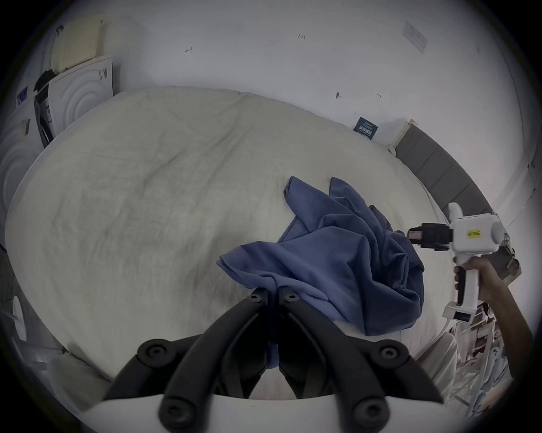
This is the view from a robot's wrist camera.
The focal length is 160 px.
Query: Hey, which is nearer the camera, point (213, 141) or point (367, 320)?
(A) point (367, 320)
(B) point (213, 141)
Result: (A) point (367, 320)
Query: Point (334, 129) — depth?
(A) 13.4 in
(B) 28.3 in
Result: (B) 28.3 in
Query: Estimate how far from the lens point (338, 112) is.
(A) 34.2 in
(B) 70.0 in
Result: (A) 34.2 in
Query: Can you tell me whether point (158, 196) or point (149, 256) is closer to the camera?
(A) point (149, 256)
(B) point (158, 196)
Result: (A) point (149, 256)
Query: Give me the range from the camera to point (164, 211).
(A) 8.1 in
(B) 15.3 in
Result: (A) 8.1 in
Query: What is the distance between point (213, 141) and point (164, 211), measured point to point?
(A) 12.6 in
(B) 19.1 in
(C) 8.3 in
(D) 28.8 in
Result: (C) 8.3 in
